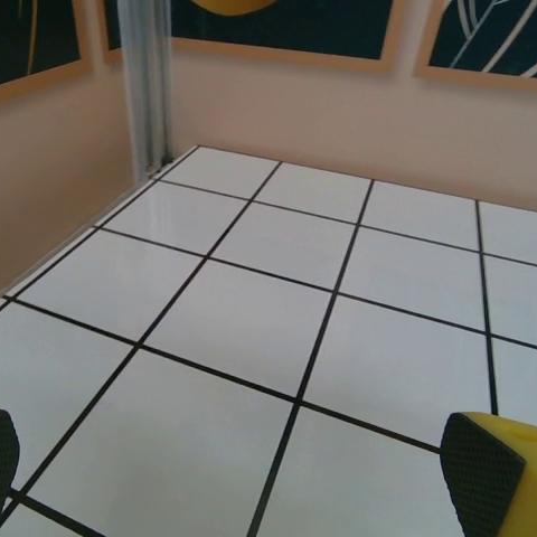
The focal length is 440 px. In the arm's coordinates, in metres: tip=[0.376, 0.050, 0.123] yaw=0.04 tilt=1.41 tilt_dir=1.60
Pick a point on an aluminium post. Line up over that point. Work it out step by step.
Aluminium post: pixel (144, 84)
Where the gripper would land: below the picture
Offset right in the picture ~ -0.084 m
Offset up in the picture ~ 0.433 m
Picture right, in the arm's axes = (cos(yaw), sin(yaw)) = (cos(0.04), sin(0.04)) = (0.999, 0.040)
Picture up, in the arm's axes = (-sin(yaw), cos(yaw)) = (-0.040, 0.999)
Move = offset right * picture right + offset up * picture up = -0.084 * (0.999, 0.040) + 0.433 * (-0.040, 0.999) = (-0.101, 0.429) m
Target = tip + move = (0.376, 0.050) + (-0.101, 0.429) = (0.275, 0.479) m
Length of the move = sqrt((-0.101)**2 + 0.429**2) = 0.441 m
Lined up before moving (within 0.02 m)? 0.441 >= 0.02, so no
